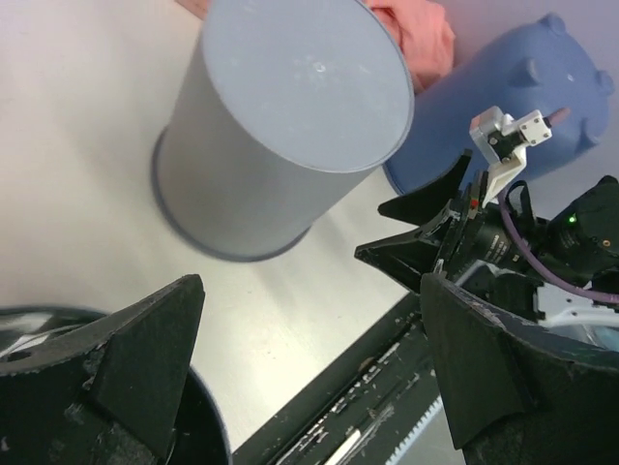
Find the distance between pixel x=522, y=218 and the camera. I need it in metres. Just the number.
0.340
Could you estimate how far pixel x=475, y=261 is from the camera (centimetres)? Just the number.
35.8
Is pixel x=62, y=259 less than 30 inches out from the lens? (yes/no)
yes
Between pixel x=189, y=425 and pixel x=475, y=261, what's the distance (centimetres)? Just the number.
28.0
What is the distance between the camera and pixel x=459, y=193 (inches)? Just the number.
16.1
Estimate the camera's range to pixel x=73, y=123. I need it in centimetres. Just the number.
47.5
